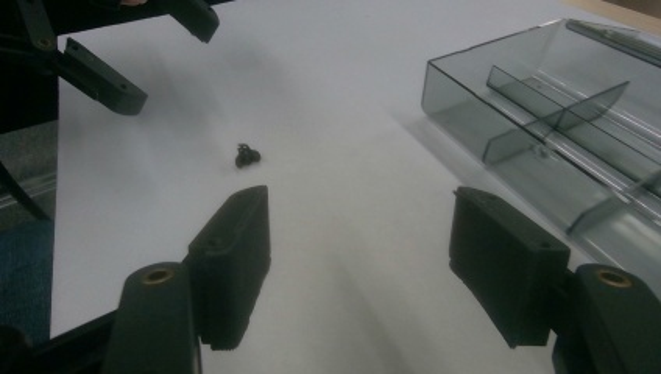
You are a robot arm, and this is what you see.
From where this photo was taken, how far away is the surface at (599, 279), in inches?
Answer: Depth: 2.5 inches.
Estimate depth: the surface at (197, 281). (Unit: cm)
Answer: Somewhere near 6.7 centimeters.
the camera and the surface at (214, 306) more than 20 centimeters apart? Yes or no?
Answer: no
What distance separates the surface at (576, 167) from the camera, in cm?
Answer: Approximately 14.8 centimeters.
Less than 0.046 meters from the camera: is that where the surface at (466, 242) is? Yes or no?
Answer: no
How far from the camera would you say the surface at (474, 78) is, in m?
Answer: Close to 0.240 meters.
